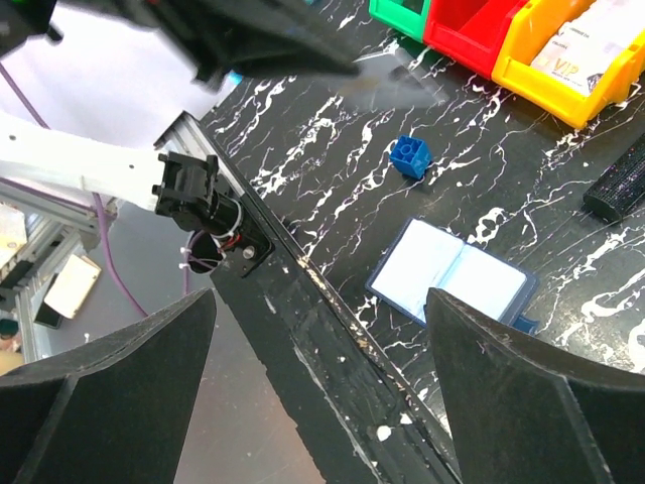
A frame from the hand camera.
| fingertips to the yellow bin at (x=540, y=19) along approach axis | 14.7 in |
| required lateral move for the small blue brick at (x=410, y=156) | right |
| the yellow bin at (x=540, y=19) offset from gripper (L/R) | right by 9.2 in |
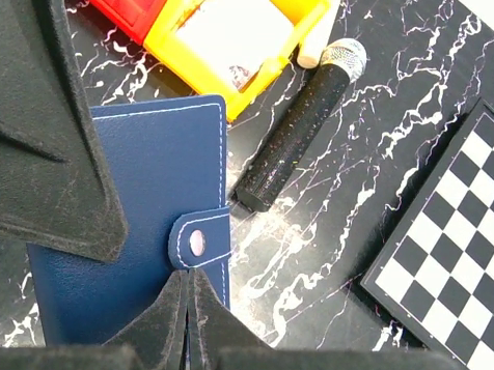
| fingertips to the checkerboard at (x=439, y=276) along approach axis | 6.8 in |
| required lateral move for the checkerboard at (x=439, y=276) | right |
